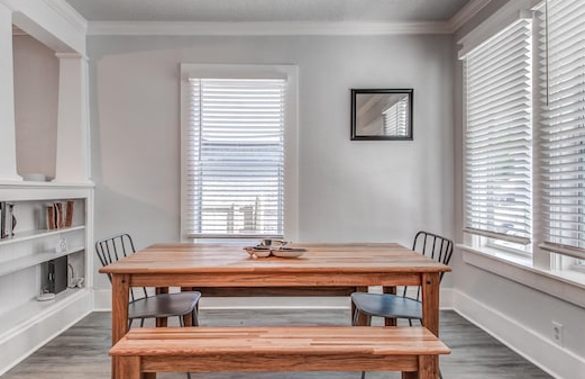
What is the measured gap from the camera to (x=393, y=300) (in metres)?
2.70

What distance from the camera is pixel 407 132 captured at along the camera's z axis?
4.08 metres

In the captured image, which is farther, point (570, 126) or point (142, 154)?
point (142, 154)

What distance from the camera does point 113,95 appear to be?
393 cm

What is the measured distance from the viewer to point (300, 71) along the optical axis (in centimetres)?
404

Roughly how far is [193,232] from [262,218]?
0.69 meters

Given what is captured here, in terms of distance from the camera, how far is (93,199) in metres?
3.91

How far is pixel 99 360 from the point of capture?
276 cm

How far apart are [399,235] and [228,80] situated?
2276 mm

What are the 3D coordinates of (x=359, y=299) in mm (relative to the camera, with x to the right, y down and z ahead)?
(436, 718, 2682)

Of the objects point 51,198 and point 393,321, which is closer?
point 393,321

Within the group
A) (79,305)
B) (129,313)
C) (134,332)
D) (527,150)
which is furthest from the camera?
(79,305)

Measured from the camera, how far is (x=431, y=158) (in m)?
4.11

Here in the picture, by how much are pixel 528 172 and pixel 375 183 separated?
55.3 inches

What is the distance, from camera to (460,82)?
396 cm

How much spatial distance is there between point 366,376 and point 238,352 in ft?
3.81

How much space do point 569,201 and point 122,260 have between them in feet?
8.90

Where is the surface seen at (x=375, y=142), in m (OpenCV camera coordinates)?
(0.81, -0.46, 4.07)

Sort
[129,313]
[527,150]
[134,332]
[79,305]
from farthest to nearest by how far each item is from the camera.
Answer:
[79,305], [527,150], [129,313], [134,332]

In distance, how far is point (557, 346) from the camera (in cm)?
263

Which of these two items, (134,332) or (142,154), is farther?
(142,154)

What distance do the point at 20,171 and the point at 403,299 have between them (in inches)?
145

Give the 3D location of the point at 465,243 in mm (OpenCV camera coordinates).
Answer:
(1611, 505, 3897)
